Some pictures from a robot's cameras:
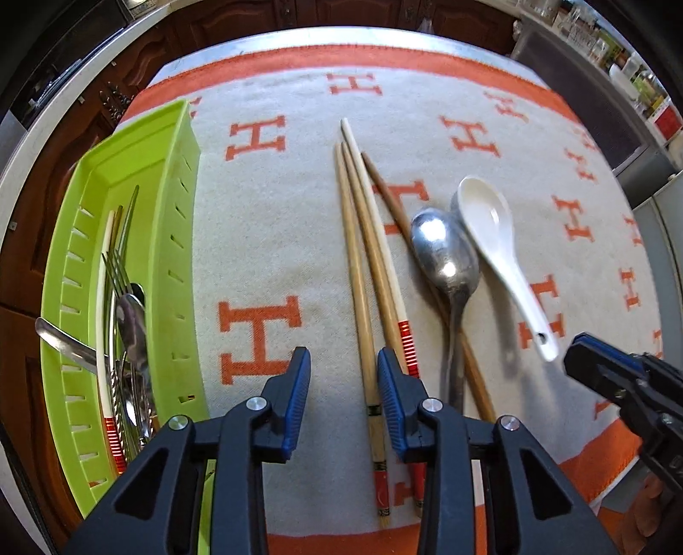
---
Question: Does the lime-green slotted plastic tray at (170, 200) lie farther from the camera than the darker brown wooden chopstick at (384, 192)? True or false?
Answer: False

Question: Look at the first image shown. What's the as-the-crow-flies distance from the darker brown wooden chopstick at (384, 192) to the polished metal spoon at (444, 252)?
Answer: 5.3 cm

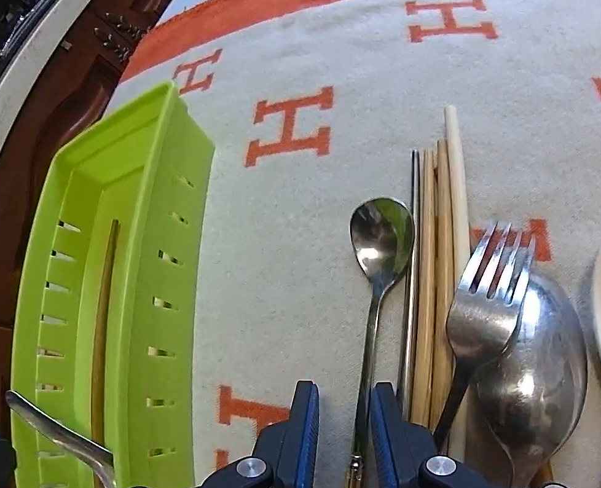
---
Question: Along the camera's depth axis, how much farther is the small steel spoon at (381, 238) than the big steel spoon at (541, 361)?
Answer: 4.4 cm

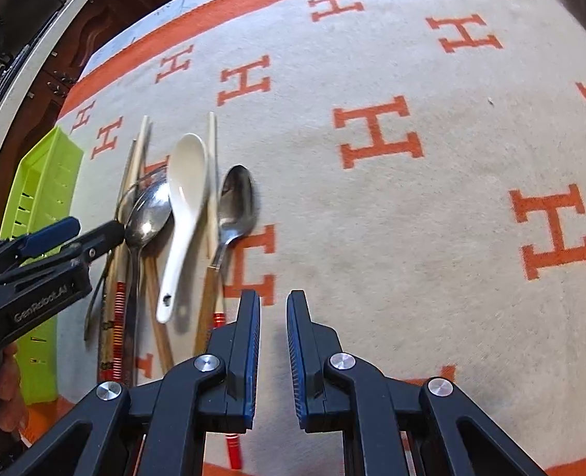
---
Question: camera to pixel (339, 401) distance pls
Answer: 7.2 cm

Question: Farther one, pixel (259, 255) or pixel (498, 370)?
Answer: Pixel (259, 255)

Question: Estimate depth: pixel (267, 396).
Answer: 14.9 cm

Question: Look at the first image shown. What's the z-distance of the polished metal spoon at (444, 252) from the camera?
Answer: 13.3 cm

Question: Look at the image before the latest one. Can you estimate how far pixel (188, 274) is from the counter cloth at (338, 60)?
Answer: 13.6 cm

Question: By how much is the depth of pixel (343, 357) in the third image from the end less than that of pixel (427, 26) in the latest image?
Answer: 5.1 cm

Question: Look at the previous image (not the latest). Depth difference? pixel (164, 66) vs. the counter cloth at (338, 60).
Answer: 8.5 cm

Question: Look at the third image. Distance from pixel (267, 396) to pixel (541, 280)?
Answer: 14.7 cm

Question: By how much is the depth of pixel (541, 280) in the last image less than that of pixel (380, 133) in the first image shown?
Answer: 5.4 cm

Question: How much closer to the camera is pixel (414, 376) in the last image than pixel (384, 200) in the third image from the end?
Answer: 2.5 cm

